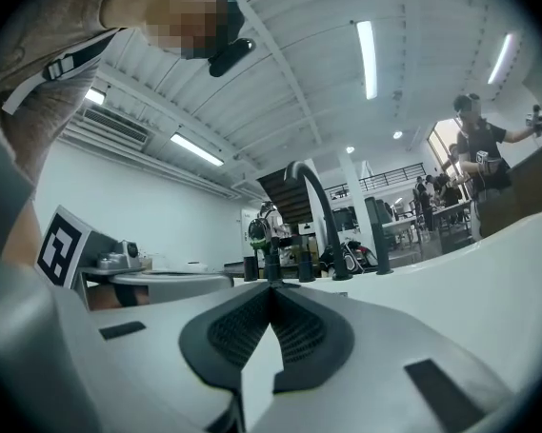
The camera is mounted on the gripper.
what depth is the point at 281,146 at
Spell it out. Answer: Ten feet.
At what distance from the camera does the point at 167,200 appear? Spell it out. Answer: Ten feet.
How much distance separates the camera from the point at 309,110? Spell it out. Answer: Six feet.
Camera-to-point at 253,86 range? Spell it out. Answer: Five feet.
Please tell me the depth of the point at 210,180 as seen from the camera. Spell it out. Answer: Thirteen feet.
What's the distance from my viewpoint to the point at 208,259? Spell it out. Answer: Twelve feet.
